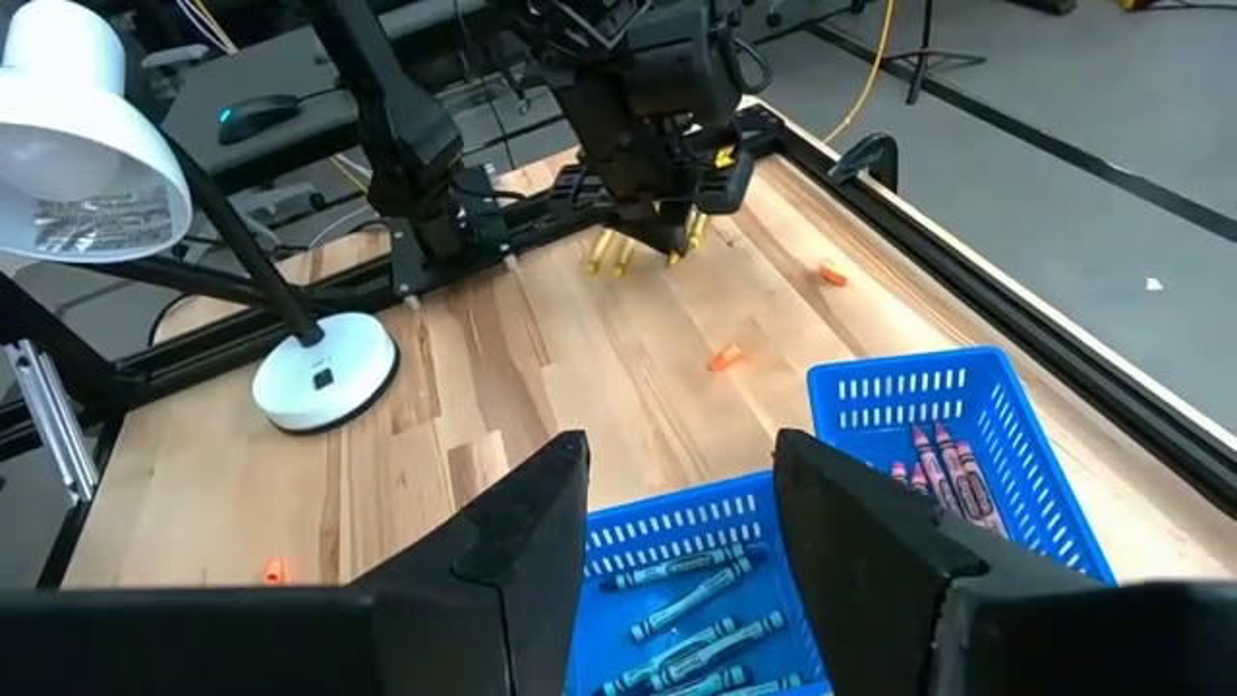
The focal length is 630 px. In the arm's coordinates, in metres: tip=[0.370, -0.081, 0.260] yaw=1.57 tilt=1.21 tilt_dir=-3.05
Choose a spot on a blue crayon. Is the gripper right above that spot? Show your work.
Blue crayon: pixel (681, 667)
Going straight down, the gripper lands: below the picture
Offset right in the picture ≈ -0.047 m
Offset up in the picture ≈ 0.064 m
Picture right, in the arm's axes = (cos(yaw), sin(yaw)) = (cos(1.57), sin(1.57)) = (0.001, 1.000)
Picture up, in the arm's axes = (-sin(yaw), cos(yaw)) = (-1.000, 0.001)
Move = offset right × picture right + offset up × picture up = -0.047 × (0.001, 1.000) + 0.064 × (-1.000, 0.001) = (-0.064, -0.047) m
Goal = tip + move = (0.370, -0.081) + (-0.064, -0.047) = (0.306, -0.128) m
Length of the move = √((-0.064)² + (-0.047)²) = 0.079 m
Lined up (within 0.02 m)? 0.079 ≥ 0.02, so no
